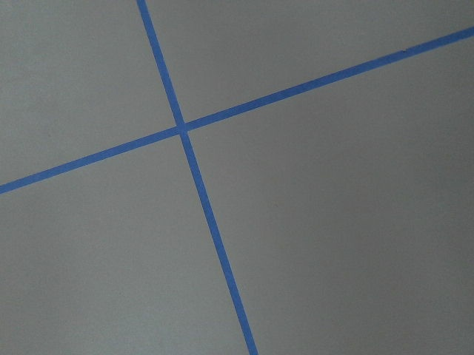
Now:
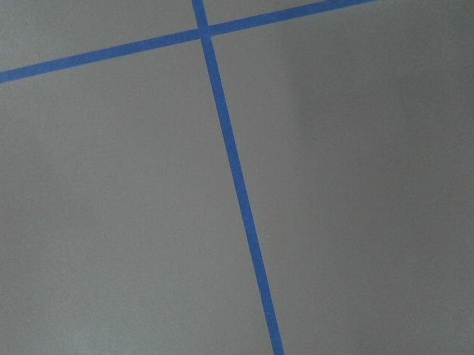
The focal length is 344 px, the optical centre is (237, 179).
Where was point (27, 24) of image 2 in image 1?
[49, 135]
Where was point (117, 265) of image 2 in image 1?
[130, 315]
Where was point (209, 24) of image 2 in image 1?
[185, 121]
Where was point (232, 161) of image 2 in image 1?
[212, 228]
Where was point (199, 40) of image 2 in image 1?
[178, 135]
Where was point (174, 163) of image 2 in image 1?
[167, 233]
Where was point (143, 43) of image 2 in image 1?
[136, 141]
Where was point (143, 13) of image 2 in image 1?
[134, 119]
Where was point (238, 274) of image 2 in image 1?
[225, 318]
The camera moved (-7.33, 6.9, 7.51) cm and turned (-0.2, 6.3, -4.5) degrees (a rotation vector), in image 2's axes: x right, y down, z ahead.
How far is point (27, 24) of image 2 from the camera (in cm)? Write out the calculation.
Same point in image 1: (49, 135)
Lens distortion: small
Corrected for the turn = (49, 135) rotated by (0.2, -6.3, 4.5) degrees = (1, 113)
Parallax in y = 113 - 24 = 89 px
Pixels from centre = 113 - 179 = -66 px
Depth = (focal length · move down - pixels from centre · move ahead) / parallax = (344 · 6.9 - (-66) · 7.51) / 89 = (2373.6 - (-495.66)) / 89 = 2869.26 / 89 = 32.2 cm
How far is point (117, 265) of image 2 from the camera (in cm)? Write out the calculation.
Same point in image 1: (130, 315)
Lens distortion: small
Corrected for the turn = (130, 315) rotated by (0.2, -6.3, 4.5) degrees = (76, 309)
Parallax in y = 309 - 265 = 44 px
Pixels from centre = 309 - 179 = 130 px
Depth = (focal length · move down - pixels from centre · move ahead) / parallax = (344 · 6.9 - 130 · 7.51) / 44 = (2373.6 - 976.3) / 44 = 1397.3 / 44 = 31.8 cm
